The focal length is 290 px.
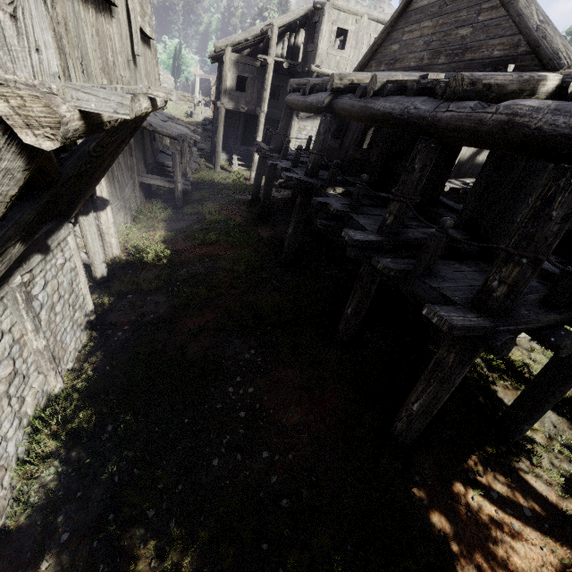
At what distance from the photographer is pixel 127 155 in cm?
1357

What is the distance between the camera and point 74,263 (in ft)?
22.3

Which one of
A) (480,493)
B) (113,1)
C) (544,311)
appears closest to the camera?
(113,1)

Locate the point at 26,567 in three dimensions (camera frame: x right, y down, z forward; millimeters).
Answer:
(-3635, 3948, 4004)

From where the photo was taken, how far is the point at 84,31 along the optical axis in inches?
89.3

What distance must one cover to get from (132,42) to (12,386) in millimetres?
5501

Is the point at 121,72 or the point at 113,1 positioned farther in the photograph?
the point at 121,72

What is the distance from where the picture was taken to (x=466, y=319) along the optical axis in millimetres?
3412

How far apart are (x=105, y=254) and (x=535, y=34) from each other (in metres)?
13.7

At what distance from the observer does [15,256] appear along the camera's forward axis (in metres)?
3.50

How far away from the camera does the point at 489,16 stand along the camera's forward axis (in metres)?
6.21

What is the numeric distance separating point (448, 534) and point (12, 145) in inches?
255

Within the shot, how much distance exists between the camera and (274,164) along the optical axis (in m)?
10.3

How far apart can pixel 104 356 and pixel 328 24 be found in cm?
1937

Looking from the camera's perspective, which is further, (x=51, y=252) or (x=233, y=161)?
(x=233, y=161)

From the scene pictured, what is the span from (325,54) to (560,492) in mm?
20363

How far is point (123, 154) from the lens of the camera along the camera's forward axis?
13.1 meters

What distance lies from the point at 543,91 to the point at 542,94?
0.04 m

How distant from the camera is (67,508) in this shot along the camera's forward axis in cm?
452

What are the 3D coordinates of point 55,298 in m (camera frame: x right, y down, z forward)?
(-4.82, 0.27, 5.98)

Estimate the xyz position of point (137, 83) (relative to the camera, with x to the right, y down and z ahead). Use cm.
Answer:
(-204, -278, 393)

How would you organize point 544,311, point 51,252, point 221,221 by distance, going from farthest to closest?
point 221,221 > point 51,252 > point 544,311
